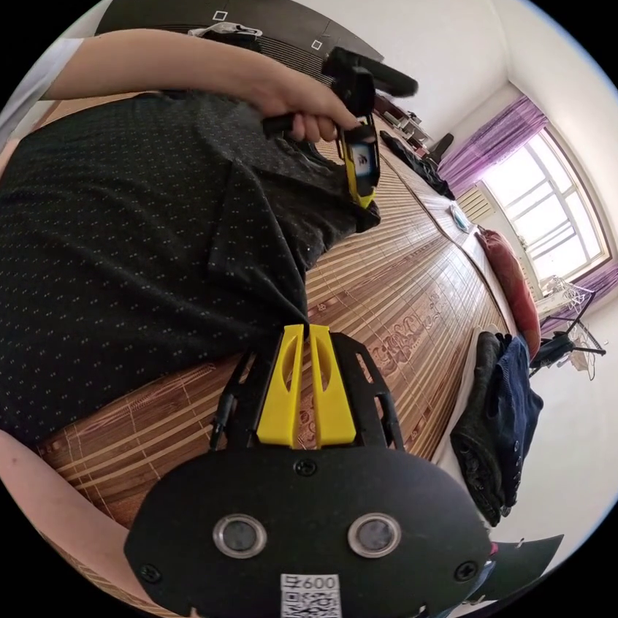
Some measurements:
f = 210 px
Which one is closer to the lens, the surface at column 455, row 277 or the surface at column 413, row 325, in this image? The surface at column 413, row 325.
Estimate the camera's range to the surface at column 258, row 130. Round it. I'd say 34 cm.
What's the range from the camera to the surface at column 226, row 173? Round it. The camera is 25 cm from the surface at column 226, row 173.
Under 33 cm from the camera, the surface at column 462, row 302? No
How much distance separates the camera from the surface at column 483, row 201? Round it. Roughly 261 cm.
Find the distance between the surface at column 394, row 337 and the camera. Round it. 26 cm or so.
